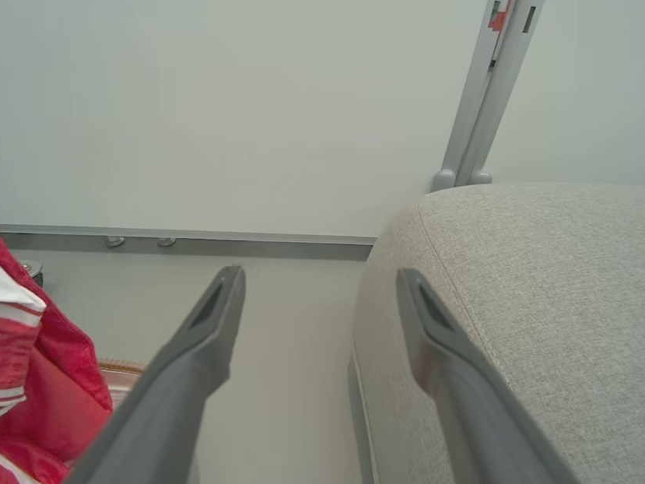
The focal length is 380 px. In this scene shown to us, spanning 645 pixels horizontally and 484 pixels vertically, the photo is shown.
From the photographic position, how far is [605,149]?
685mm

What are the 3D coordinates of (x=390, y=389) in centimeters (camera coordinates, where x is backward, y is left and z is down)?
(-34.2, -6.1, 13.2)

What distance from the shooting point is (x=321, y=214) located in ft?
2.438

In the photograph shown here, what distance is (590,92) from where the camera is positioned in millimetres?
624

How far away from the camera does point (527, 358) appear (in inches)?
9.79

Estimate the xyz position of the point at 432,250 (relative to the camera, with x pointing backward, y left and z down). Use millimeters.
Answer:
(-355, -102, 8)

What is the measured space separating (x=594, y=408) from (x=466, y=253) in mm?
149

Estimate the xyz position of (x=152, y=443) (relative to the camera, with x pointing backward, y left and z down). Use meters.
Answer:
(-0.059, 0.027, 0.032)

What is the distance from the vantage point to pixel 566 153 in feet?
2.260

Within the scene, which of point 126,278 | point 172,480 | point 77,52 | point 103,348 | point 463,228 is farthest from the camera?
point 126,278

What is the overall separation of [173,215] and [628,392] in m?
0.705

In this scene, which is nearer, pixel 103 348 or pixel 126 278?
pixel 103 348

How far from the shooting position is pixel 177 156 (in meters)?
0.656

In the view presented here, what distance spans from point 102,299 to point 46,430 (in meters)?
0.421

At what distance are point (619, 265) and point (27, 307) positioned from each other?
0.423m

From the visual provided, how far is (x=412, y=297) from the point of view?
9.5 centimetres

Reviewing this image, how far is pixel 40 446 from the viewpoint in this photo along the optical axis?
1.044ft

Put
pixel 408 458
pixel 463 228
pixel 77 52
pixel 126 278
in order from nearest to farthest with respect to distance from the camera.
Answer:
pixel 408 458 → pixel 463 228 → pixel 77 52 → pixel 126 278

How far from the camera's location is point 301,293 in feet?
2.432

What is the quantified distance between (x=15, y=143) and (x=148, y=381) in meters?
0.770

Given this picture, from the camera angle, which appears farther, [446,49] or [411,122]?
[411,122]

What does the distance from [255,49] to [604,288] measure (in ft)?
1.723

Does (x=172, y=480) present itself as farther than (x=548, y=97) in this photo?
No
